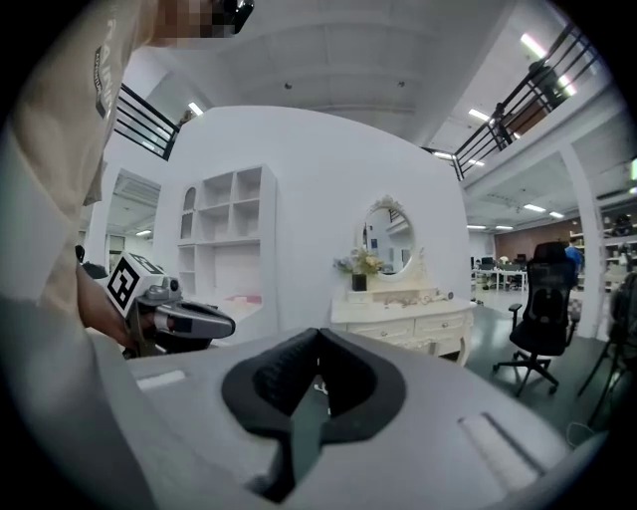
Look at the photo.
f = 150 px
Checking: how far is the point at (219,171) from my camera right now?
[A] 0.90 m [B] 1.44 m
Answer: B
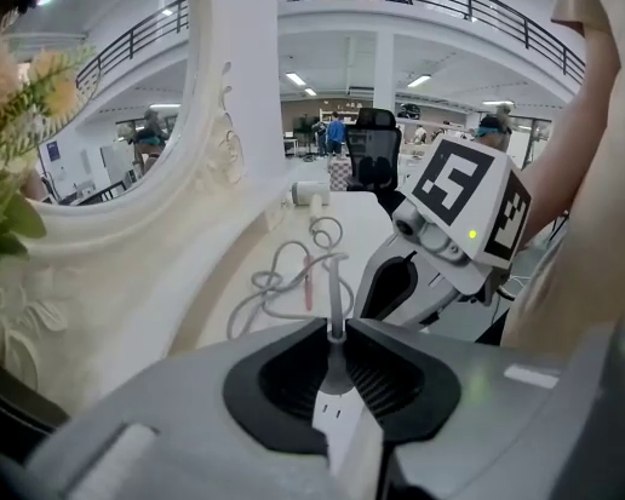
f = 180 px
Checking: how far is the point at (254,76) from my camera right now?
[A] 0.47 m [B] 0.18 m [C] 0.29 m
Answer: A
